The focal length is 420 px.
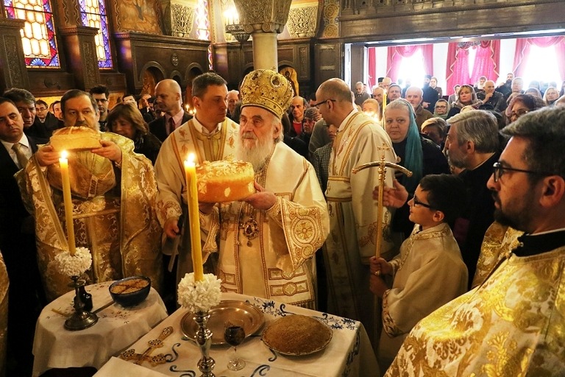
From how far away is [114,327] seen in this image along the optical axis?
1998 millimetres

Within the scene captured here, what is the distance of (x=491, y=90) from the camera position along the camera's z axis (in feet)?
30.5

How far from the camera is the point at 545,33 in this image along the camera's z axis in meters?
10.7

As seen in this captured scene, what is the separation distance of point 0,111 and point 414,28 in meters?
11.0

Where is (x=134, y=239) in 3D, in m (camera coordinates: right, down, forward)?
(-1.06, 0.37, 3.01)

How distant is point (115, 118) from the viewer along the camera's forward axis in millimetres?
3955

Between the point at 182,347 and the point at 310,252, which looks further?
the point at 310,252

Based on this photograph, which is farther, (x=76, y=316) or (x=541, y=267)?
(x=76, y=316)

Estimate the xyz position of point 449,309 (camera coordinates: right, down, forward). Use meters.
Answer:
(0.62, 0.45, 1.56)

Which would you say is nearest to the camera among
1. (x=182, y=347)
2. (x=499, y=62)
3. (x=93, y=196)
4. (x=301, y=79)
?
(x=182, y=347)

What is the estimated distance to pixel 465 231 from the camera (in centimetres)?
259

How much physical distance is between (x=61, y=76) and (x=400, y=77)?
14353 millimetres

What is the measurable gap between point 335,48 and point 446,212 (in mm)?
12555

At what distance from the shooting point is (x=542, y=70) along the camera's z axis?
1727 centimetres

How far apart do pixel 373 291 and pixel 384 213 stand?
80 cm

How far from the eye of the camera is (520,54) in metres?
17.4

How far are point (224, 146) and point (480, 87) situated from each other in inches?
533

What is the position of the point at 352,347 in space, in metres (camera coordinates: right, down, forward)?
(0.29, 0.66, 1.75)

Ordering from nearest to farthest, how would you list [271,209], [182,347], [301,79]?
[182,347] → [271,209] → [301,79]

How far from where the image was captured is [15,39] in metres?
8.24

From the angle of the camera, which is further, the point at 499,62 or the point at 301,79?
the point at 499,62

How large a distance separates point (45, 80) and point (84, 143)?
8.63 m

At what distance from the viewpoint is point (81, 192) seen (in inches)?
113
